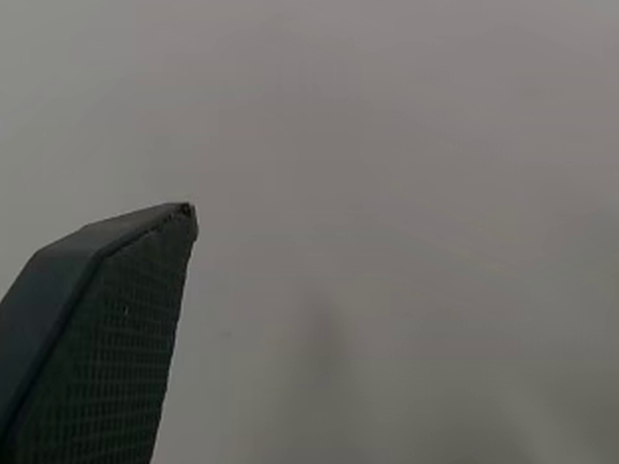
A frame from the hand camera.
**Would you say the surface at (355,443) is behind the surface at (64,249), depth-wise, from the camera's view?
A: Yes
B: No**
A

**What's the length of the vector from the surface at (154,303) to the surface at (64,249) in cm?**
1.3 centimetres

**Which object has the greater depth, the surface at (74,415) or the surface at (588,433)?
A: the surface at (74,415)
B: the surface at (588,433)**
B

